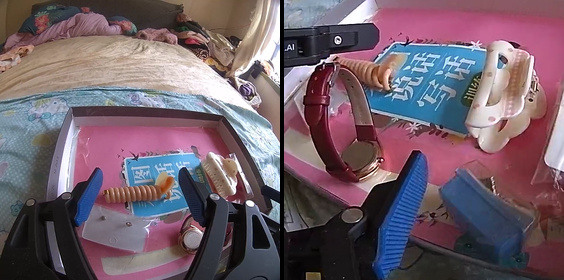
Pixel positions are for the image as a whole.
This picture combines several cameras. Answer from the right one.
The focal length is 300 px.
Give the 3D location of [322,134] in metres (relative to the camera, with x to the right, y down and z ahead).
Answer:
(-0.056, -0.001, 0.157)

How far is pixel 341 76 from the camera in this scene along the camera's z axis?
0.577 ft

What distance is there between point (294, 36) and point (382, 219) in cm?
10.6

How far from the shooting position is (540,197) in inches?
5.77

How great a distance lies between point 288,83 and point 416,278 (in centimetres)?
22.4

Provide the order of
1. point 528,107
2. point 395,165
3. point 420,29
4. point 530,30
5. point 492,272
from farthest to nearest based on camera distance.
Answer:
point 420,29 > point 530,30 > point 395,165 > point 528,107 > point 492,272

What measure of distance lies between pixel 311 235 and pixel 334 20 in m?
0.28

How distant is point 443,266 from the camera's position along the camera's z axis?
0.486 feet

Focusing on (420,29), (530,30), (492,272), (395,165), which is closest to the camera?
(492,272)

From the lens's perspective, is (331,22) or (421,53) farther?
(331,22)

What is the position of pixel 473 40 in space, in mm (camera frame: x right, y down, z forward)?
(42, -86, 243)

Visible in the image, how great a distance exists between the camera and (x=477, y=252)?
5.57 inches

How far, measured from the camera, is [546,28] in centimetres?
22.4

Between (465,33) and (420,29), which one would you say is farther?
(420,29)

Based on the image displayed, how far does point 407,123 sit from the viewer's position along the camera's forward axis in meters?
0.21

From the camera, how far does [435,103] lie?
209mm

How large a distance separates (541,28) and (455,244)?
0.621ft

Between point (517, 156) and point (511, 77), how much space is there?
0.159 feet

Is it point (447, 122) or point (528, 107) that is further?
point (447, 122)

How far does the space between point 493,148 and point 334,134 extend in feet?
0.41

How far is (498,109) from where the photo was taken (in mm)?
157

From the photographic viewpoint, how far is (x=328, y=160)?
0.17 metres

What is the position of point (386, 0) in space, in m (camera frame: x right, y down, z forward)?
(-0.052, -0.163, 0.326)
